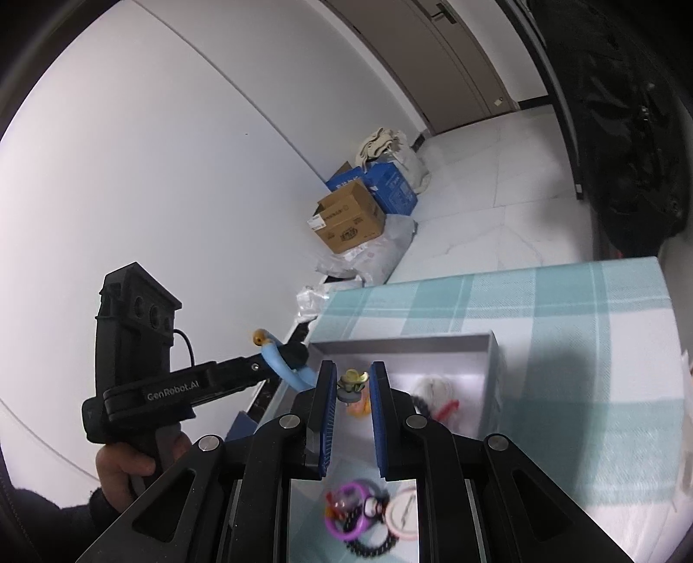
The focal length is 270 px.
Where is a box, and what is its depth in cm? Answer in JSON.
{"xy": [347, 218], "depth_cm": 108.4}
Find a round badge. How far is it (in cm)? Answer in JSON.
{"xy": [400, 512], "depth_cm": 15.0}
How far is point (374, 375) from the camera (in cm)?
10.8
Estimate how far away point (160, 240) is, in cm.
76.9
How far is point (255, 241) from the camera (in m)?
1.049
